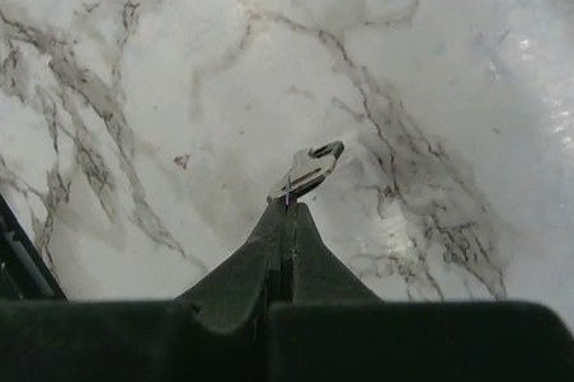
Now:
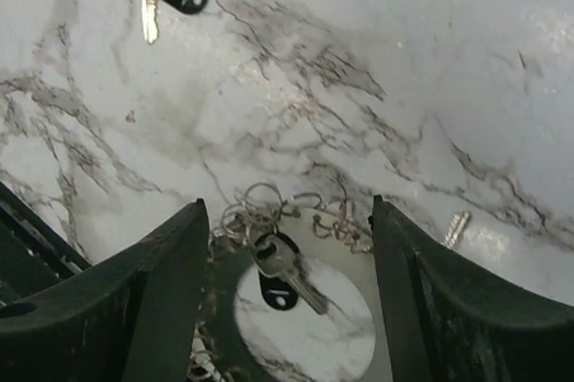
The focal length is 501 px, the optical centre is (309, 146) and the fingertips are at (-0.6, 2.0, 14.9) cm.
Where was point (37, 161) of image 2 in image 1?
[26, 139]
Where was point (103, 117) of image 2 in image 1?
[144, 141]
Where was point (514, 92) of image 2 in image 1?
out of view
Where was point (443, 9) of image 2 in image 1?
out of view
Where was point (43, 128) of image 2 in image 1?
[52, 108]
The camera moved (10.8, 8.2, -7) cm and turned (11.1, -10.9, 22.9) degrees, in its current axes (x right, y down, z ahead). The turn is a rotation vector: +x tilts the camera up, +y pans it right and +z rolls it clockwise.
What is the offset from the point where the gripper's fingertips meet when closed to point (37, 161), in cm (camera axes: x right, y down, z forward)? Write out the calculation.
Match in image 1: (26, 139)
Lens distortion: small
With the camera's turn undone = (26, 139) rotated by (-11.1, 10.9, -22.9) degrees = (168, 320)
Shift in y = 320 - 161 = 159 px
Pixels from centre = 320 - 146 = 174 px
Depth = (focal length · move down - pixels from centre · move ahead) / shift = (501 · 8.2 - 174 · (-7)) / 159 = (4108.2 - (-1218)) / 159 = 5326.2 / 159 = 33.5 cm
Right of the camera ≈ -18.4 cm
Down from the camera ≈ 1.1 cm
From the fingertips = (right, down, depth) - fingertips = (-18.4, 1.1, 33.5) - (-0.6, 2.0, 14.9) = (-17.8, -0.9, 18.6) cm
Is that point where the fingertips would close? no
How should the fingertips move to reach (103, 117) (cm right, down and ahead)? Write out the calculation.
Match in image 1: (144, 141)
Lens distortion: small
With the camera's turn undone = (144, 141) rotated by (-11.1, 10.9, -22.9) degrees = (269, 281)
Shift in x = 269 - 103 = 166 px
Pixels from centre = 269 - 309 = -40 px
Depth = (focal length · move right - pixels from centre · move ahead) / shift = (501 · 10.8 - (-40) · (-7)) / 166 = (5410.8 - 280) / 166 = 5130.8 / 166 = 30.9 cm
Right of the camera = (x - centre x) · depth / focal length = (103 - 309) · 30.9 / 501 = -12.7 cm
Down from the camera = (y - centre y) · depth / focal length = (117 - 146) · 30.9 / 501 = -1.8 cm
From the fingertips = (right, down, depth) - fingertips = (-12.7, -1.8, 30.9) - (-0.6, 2.0, 14.9) = (-12.1, -3.8, 16.0) cm
Is that point where the fingertips would close? no
